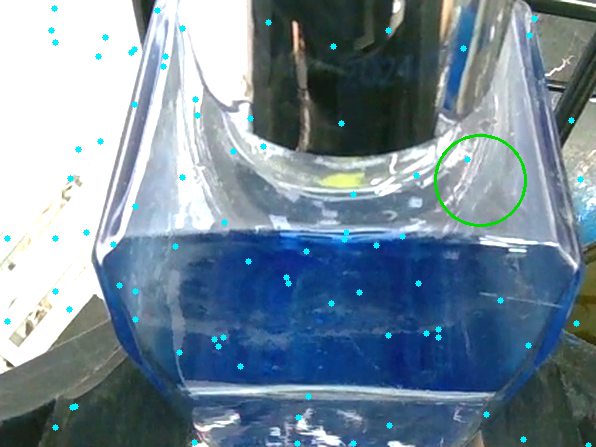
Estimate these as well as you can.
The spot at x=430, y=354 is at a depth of eight centimetres.
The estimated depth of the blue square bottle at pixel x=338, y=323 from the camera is eight centimetres.
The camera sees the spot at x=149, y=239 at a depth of seven centimetres.
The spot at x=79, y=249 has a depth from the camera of thirty-six centimetres.
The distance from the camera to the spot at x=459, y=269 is seven centimetres.
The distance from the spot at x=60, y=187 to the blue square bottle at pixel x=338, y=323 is thirty-three centimetres.
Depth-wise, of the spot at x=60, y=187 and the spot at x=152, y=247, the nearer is the spot at x=152, y=247.
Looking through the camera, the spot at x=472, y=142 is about seven centimetres away.
